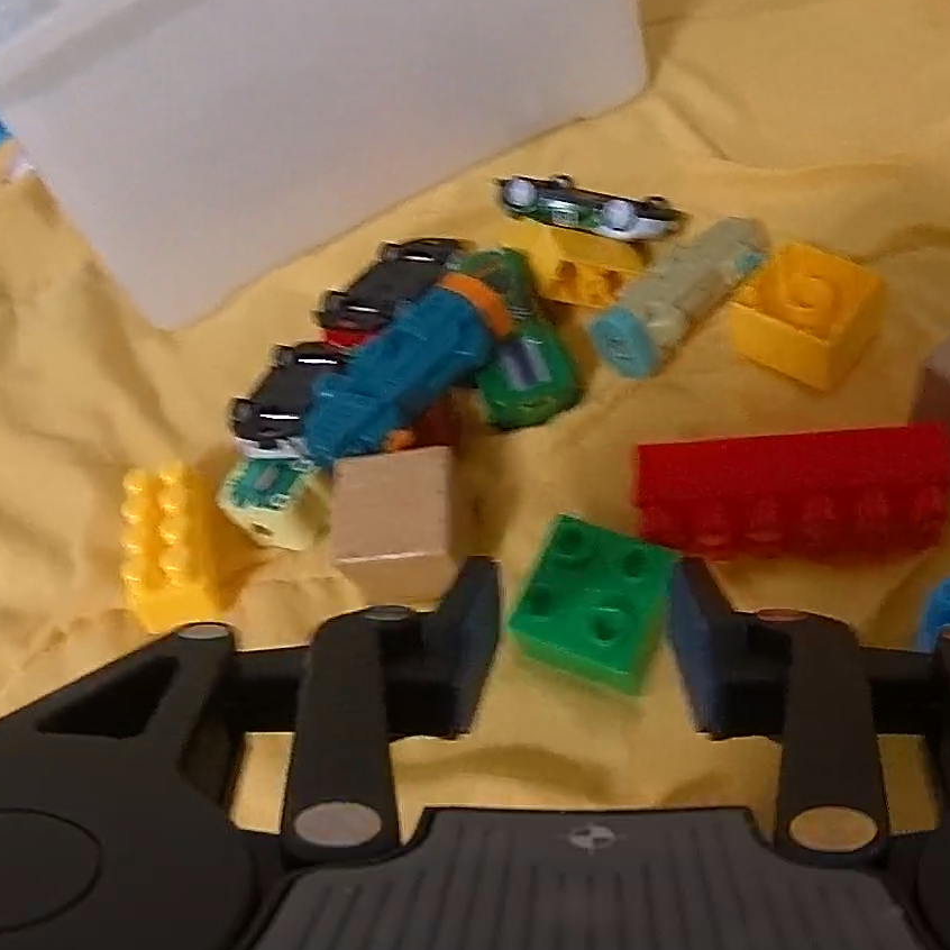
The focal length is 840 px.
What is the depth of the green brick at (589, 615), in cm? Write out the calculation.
Physical size ~ 3.4 cm
Edges: (568, 675), (619, 532)
Apparent size = sqrt((619 - 568)**2 + (675 - 532)**2) = 152 px
Distance = focal length * physical size / apparent size = 840 * 3.4 / 152 = 18.8 cm
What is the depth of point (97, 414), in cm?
26.9
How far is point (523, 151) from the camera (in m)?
0.326
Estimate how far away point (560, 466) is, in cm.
21.9
